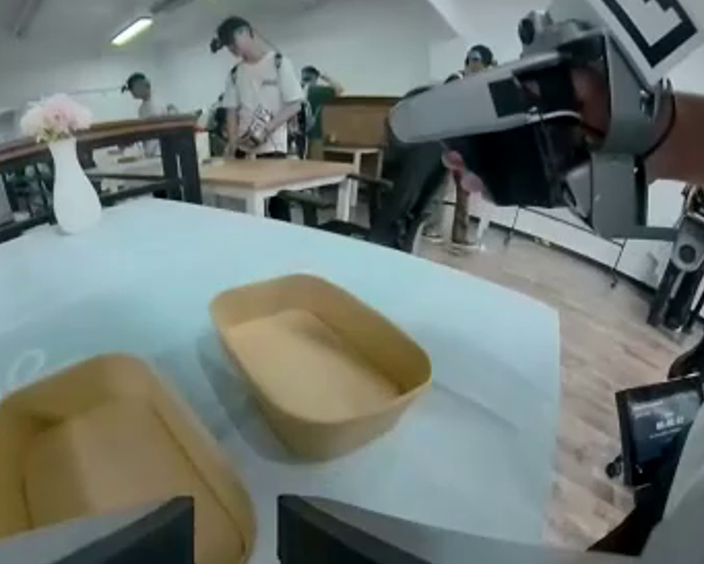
The depth gap between the white vase @ (73, 180) and the farther point at (370, 102) is 147.3 inches.
The point at (285, 170) is at a depth of 56.6 inches.
From the camera's viewpoint, the closer of the point at (475, 122) and the point at (294, 364) is the point at (475, 122).
Of the point at (81, 199) and the point at (473, 414), the shallower in depth is the point at (473, 414).
The segment joining the white vase @ (73, 180) and the point at (370, 102) has a length of 173.5 inches.
